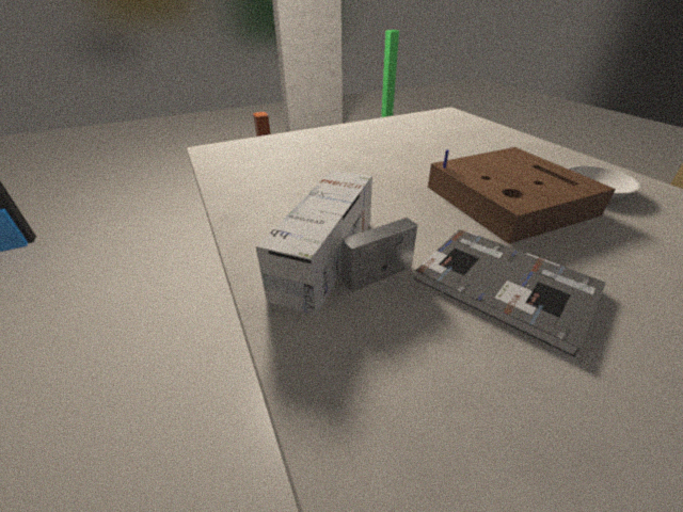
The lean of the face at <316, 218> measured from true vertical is 90°.
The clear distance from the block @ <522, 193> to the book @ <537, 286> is 2.5 centimetres.
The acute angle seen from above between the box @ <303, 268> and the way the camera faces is 21°.
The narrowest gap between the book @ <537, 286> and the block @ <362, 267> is 1.3 centimetres.
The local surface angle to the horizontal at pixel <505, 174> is 0°.
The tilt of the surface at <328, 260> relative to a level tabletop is 90°.
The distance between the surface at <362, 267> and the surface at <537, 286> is 19.2 centimetres.
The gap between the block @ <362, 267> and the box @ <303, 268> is 0.7 centimetres.
